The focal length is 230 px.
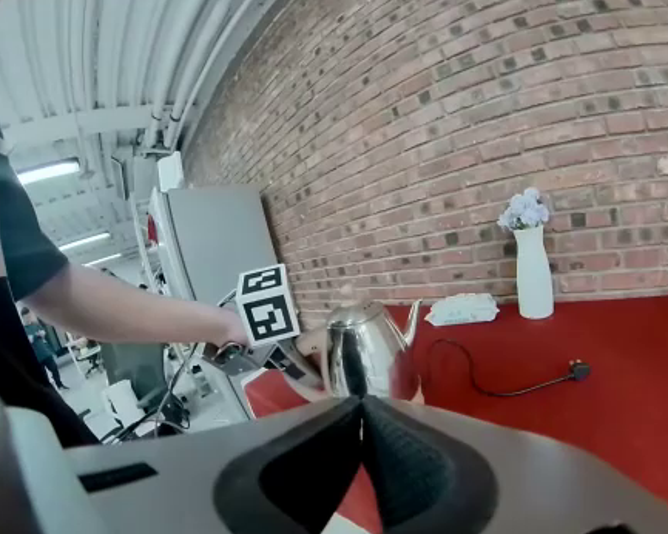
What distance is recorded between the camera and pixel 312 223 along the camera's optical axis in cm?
116.7

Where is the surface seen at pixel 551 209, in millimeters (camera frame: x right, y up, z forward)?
(583, 171, 470)

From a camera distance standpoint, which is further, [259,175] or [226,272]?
[259,175]

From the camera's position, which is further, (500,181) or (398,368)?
(500,181)

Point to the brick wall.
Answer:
(605, 96)

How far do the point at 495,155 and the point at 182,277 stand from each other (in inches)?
51.12

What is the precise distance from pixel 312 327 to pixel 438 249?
3.100 feet

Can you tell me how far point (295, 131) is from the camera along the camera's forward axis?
1089 millimetres

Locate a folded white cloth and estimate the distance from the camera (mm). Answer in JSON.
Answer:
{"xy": [465, 309], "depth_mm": 589}

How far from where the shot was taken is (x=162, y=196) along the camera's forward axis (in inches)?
38.04

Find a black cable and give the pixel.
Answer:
(508, 392)

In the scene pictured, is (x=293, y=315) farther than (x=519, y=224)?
No

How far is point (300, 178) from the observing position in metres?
1.147

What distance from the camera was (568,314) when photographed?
420 millimetres

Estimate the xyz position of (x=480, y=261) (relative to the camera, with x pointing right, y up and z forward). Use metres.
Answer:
(0.462, 0.023, 0.652)

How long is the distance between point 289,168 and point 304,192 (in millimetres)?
172

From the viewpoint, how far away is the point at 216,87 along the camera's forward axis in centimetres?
158.7

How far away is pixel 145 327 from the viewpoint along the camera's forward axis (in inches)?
10.18

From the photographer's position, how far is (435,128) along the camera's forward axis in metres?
0.644

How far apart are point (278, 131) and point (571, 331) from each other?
146.1 cm
